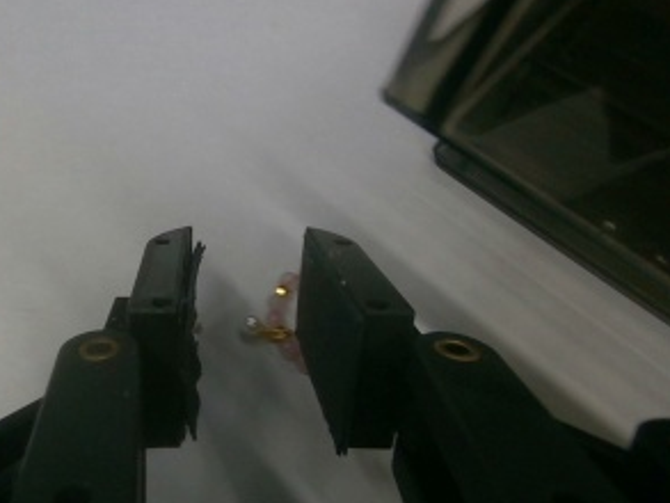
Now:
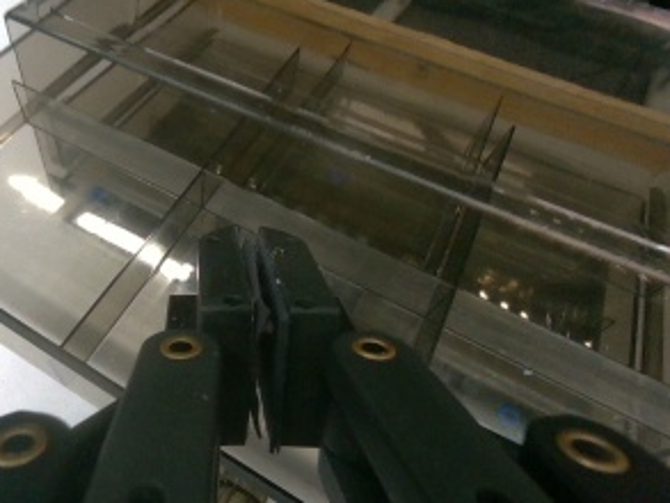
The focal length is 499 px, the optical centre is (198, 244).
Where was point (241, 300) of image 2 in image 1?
on the gripper
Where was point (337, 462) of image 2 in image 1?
on the gripper
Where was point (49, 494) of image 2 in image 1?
on the gripper
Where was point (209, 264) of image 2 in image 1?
on the gripper
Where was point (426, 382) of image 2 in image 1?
on the gripper
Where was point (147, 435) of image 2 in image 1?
on the gripper
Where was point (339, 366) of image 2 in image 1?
on the gripper
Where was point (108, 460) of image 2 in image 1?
on the gripper
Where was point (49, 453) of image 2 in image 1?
on the gripper
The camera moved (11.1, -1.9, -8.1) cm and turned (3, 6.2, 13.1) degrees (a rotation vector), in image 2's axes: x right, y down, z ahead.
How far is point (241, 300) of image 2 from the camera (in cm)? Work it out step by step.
Same point in image 1: it moves with the camera, so can't triangulate
Estimated depth ≈ 8.1 cm
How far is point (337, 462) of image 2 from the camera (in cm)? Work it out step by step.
Same point in image 1: it moves with the camera, so can't triangulate
Estimated depth ≈ 7.3 cm
